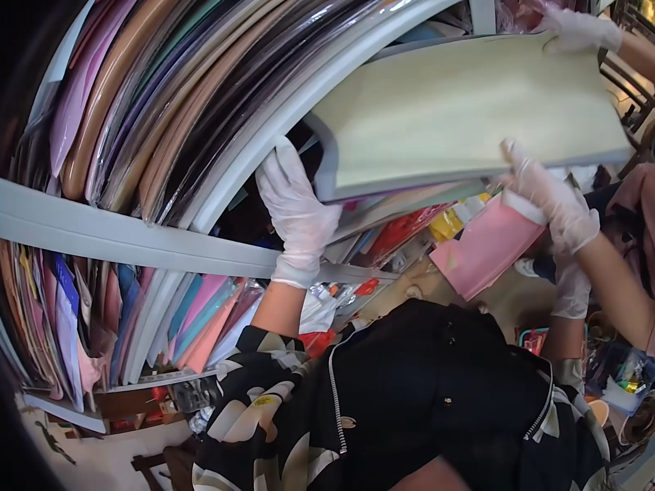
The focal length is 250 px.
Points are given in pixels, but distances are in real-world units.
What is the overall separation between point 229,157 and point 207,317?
1.508 feet

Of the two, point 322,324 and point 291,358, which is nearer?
point 291,358

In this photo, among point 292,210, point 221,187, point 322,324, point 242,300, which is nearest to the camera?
point 221,187

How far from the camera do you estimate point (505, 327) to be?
1016 millimetres

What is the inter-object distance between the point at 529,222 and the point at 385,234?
30.60 inches

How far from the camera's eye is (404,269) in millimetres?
1247

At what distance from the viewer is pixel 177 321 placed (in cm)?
54.5

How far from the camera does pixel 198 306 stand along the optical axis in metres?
0.556

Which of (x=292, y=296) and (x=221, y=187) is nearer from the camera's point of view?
(x=221, y=187)

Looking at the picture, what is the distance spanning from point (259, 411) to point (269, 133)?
291 mm

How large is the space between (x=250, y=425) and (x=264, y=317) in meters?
0.184

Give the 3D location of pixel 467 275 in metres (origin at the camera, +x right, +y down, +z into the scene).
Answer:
(0.683, 0.150, 1.093)

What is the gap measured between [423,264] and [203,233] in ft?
3.724

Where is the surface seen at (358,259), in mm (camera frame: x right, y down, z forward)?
(108, 49, 857)

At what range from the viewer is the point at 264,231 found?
492mm

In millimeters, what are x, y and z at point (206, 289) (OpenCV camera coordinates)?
(-296, 105, 551)

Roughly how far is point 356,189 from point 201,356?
26.91 inches

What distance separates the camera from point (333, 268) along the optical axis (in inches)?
27.44

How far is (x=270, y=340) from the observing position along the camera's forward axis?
13.17 inches

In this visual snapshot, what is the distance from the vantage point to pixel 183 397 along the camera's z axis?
0.712 metres

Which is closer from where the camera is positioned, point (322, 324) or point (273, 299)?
point (273, 299)

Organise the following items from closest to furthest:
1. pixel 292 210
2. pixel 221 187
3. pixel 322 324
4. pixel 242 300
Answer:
pixel 221 187
pixel 292 210
pixel 242 300
pixel 322 324

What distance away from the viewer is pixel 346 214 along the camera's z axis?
0.460 m
